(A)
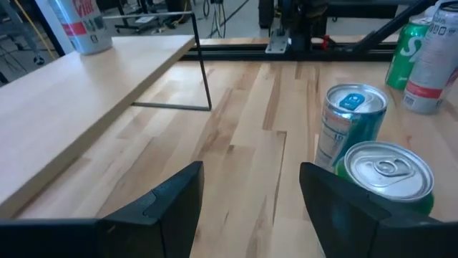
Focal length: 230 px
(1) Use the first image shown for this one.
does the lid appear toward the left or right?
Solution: right
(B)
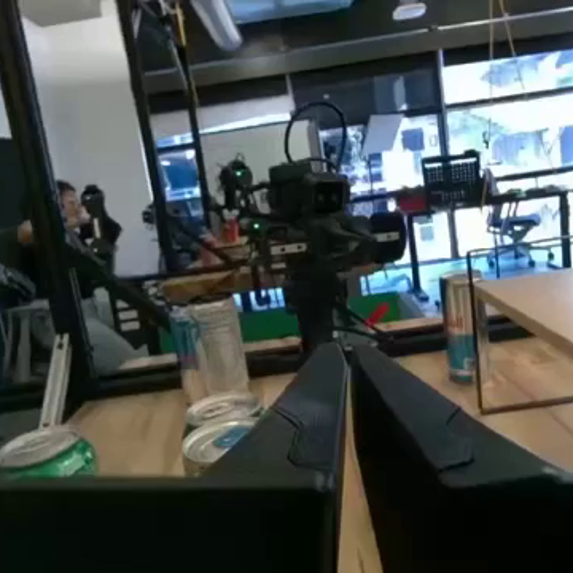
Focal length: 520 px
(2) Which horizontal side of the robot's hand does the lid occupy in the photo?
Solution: left
